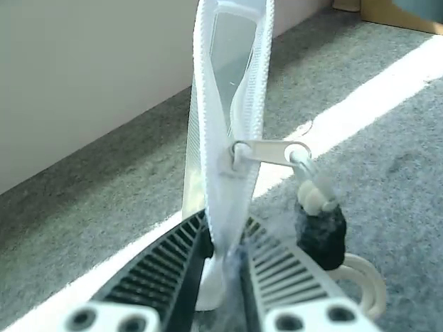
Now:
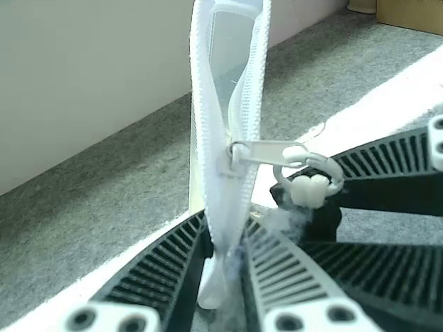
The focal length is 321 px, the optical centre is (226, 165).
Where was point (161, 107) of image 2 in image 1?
[149, 109]
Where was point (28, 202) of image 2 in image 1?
[16, 208]
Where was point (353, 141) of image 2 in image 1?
[340, 138]
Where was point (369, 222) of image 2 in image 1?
[357, 219]
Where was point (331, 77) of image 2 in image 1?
[318, 76]
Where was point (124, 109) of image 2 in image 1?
[112, 112]
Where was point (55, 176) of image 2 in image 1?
[42, 181]
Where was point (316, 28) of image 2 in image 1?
[302, 27]
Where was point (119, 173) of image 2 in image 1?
[108, 176]
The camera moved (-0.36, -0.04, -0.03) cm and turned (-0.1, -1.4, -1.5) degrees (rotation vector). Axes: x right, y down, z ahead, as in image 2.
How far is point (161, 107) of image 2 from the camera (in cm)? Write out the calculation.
Match in image 1: (149, 109)
Lens distortion: small
Corrected for the turn = (149, 109) rotated by (0.1, 1.4, 1.5) degrees = (159, 107)
Disparity in x = 159 - 161 = -2 px, too small to triangulate
Depth by eye: about 50.4 cm
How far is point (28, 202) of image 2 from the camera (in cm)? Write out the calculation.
Match in image 1: (16, 208)
Lens distortion: small
Corrected for the turn = (16, 208) rotated by (0.1, 1.4, 1.5) degrees = (26, 201)
Disparity in x = 26 - 28 = -2 px, too small to triangulate
Depth by eye: about 41.5 cm
